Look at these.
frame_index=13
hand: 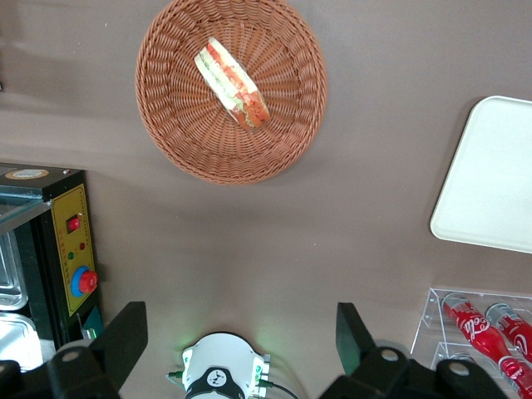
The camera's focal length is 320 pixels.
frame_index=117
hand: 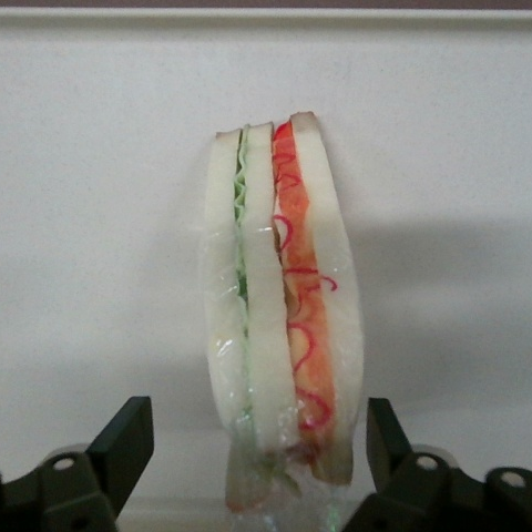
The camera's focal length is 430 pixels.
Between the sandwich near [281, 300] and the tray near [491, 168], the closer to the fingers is the sandwich.
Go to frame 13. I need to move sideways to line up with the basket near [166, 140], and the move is 15.2 cm left.
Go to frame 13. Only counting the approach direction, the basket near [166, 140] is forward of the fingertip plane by 38.6 cm.
